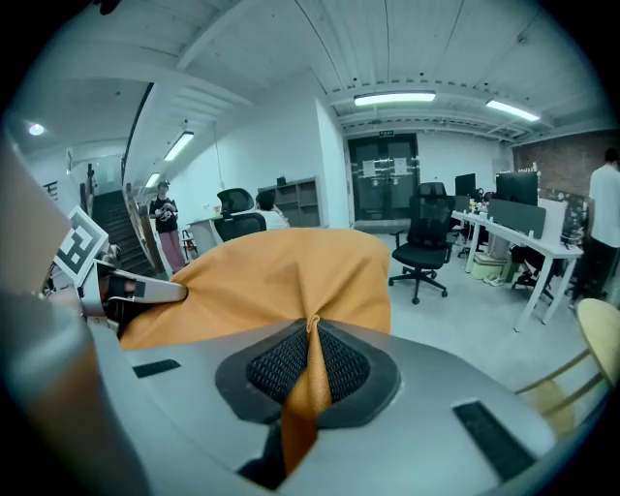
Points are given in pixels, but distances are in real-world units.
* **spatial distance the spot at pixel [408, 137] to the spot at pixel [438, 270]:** 11.2 feet
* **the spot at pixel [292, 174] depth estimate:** 5.7 feet
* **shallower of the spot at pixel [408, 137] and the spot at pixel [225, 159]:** the spot at pixel [225, 159]
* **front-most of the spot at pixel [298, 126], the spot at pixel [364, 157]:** the spot at pixel [298, 126]
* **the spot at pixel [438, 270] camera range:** 5.2 feet
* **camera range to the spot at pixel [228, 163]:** 6.8 feet
